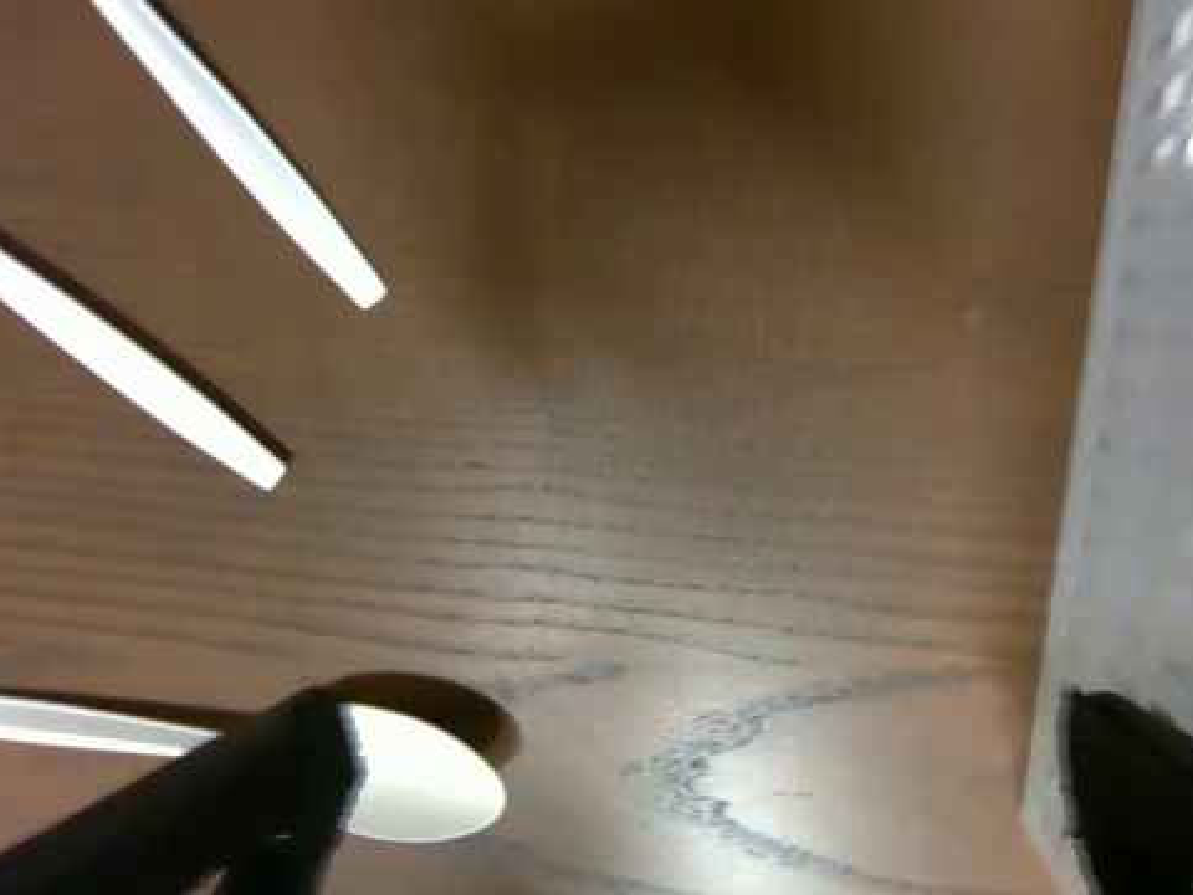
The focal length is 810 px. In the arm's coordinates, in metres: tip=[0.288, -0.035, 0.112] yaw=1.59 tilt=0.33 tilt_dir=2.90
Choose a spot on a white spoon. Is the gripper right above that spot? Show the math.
White spoon: pixel (431, 794)
Spot straight below the gripper: (655, 511)
Offset right in the picture ≈ -0.061 m
Offset up in the picture ≈ -0.078 m
Picture right, in the arm's axes = (cos(yaw), sin(yaw)) = (cos(1.59), sin(1.59)) = (-0.019, 1.000)
Picture up, in the arm's axes = (-sin(yaw), cos(yaw)) = (-1.000, -0.019)
Move = offset right × picture right + offset up × picture up = -0.061 × (-0.019, 1.000) + (-0.078) × (-1.000, -0.019) = (0.079, -0.060) m
New position = tip + move = (0.288, -0.035) + (0.079, -0.060) = (0.367, -0.095) m
Distance to move = √(0.079² + (-0.060)²) = 0.099 m
Lined up (within 0.02 m)? 0.099 ≥ 0.02, so no
